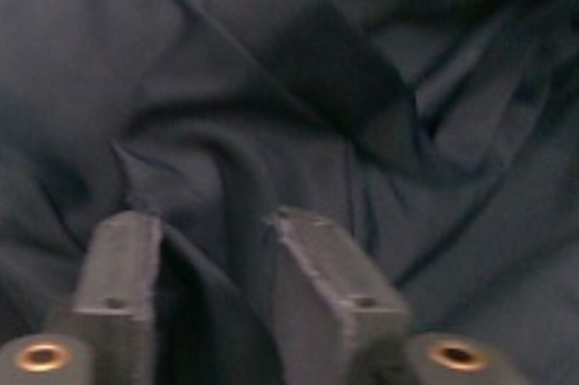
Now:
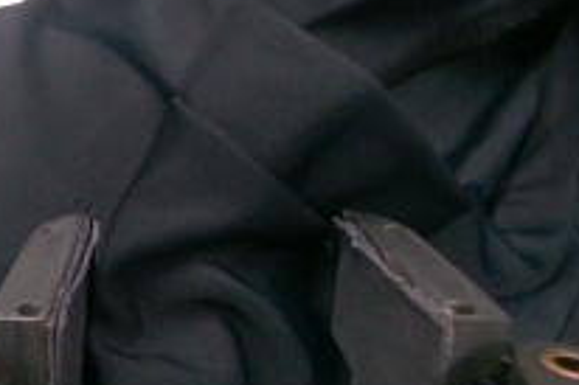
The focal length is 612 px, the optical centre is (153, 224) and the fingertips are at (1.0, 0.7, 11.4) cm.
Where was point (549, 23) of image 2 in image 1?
[489, 1]
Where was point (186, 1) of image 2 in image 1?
out of view
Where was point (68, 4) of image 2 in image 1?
out of view
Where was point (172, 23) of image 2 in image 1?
out of view
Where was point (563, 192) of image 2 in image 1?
[487, 126]
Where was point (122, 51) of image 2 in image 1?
out of view
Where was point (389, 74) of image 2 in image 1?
[367, 20]
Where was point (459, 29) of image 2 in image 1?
out of view
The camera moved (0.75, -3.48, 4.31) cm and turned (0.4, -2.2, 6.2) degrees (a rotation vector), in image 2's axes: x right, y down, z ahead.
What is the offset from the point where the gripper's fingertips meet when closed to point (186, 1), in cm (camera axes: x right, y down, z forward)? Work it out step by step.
Match in image 1: out of view, so can't triangulate
Depth by eye ≈ 16.5 cm
Right of the camera = (x - centre x) * depth / focal length = (186 - 153) * 16.5 / 612 = 0.9 cm
Down from the camera = (y - centre y) * depth / focal length = (1 - 224) * 16.5 / 612 = -6.0 cm
Offset = (right, down, depth) - fingertips = (0.9, -6.0, 16.5) - (1.0, 0.7, 11.4) = (-0.1, -6.7, 5.1) cm
Would the fingertips close on that exact spot? no
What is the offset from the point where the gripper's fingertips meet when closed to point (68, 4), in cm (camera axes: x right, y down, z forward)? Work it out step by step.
Match in image 1: out of view, so can't triangulate
Depth by eye ≈ 16.7 cm
Right of the camera = (x - centre x) * depth / focal length = (68 - 153) * 16.7 / 612 = -2.3 cm
Down from the camera = (y - centre y) * depth / focal length = (4 - 224) * 16.7 / 612 = -6.0 cm
Offset = (right, down, depth) - fingertips = (-2.3, -6.0, 16.7) - (1.0, 0.7, 11.4) = (-3.3, -6.7, 5.3) cm
Would the fingertips close on that exact spot? no
